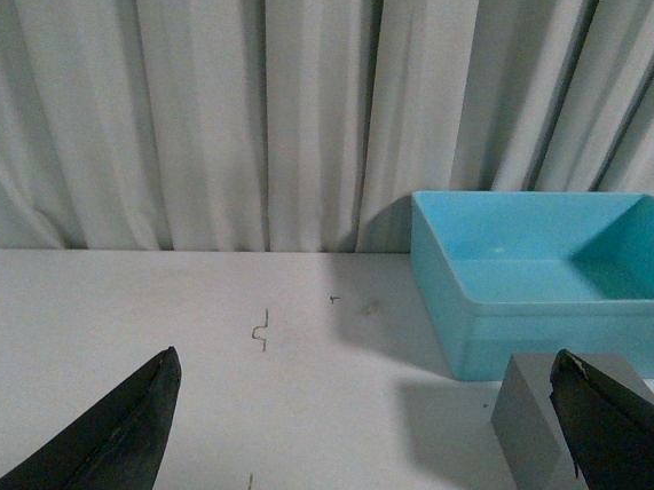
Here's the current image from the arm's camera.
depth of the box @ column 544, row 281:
60.2 cm
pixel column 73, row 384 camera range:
43.1 cm
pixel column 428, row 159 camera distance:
56.5 cm
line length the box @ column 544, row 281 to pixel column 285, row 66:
42.0 cm
